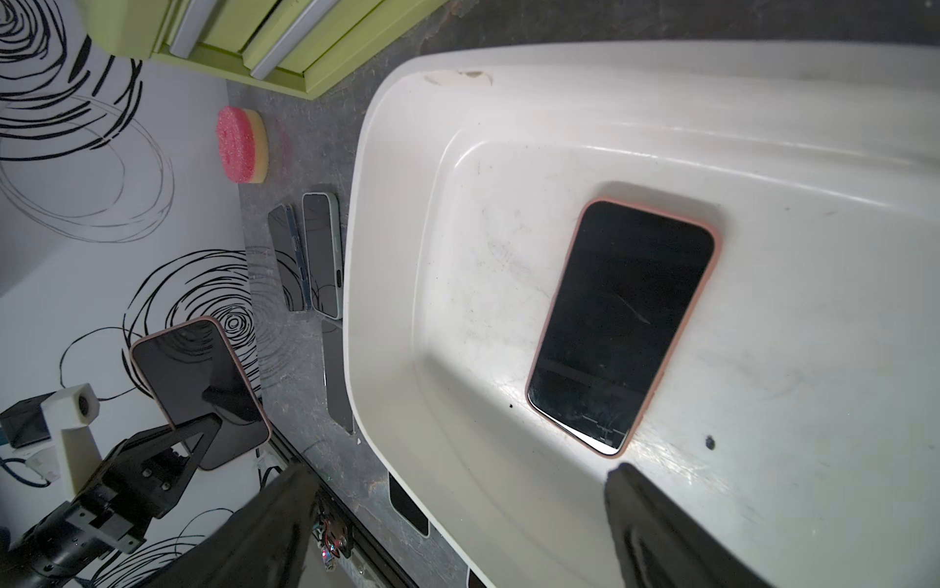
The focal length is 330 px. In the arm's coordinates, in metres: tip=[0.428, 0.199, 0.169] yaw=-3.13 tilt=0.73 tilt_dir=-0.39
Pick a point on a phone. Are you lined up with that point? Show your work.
Phone: at (321, 205)
Spot straight below the gripper: (611, 342)
Error right in the picture ≈ -0.348 m
Error up in the picture ≈ 0.086 m
Picture right, in the arm's axes = (cos(yaw), sin(yaw)) = (cos(-3.13), sin(-3.13)) = (-1.000, -0.012)
Picture up, in the arm's axes = (-sin(yaw), cos(yaw)) = (0.012, -1.000)
Move = error right * picture right + error up * picture up = -0.348 * (-1.000, -0.012) + 0.086 * (0.012, -1.000) = (0.349, -0.082) m
Goal = tip + move = (0.428, 0.199) + (0.349, -0.082) = (0.777, 0.117) m
Distance to move = sqrt(0.349^2 + (-0.082)^2) = 0.359 m
Lined up (within 0.02 m)? 0.359 >= 0.02, so no
